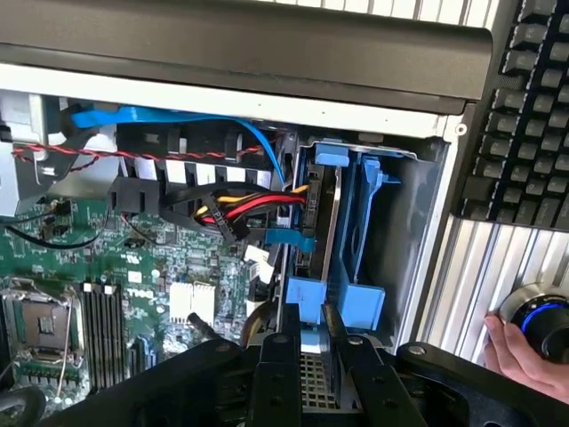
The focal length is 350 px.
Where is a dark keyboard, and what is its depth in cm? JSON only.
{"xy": [516, 184], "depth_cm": 30.3}
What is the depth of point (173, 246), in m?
0.342
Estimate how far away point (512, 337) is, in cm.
34.4
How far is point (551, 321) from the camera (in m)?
0.337
